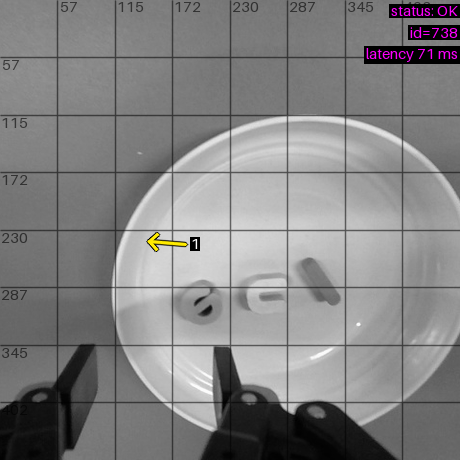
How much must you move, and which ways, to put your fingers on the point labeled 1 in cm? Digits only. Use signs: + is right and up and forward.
-0.6, 4.9, 5.2
